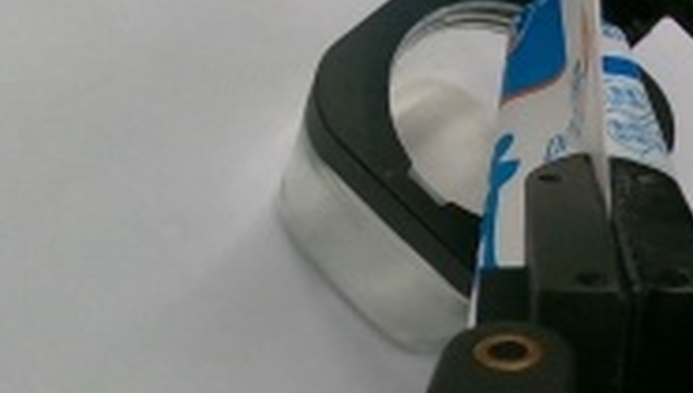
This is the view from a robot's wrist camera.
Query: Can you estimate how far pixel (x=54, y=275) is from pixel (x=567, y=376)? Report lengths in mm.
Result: Best guess: 192 mm.
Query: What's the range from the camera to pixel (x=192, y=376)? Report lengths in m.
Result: 0.232 m or so.
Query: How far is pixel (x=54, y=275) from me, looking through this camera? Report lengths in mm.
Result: Estimated at 236 mm.
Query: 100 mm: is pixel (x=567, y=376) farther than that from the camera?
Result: Nope
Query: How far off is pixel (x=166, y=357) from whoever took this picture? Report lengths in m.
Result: Around 0.233 m.
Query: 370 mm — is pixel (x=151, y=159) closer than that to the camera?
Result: Yep
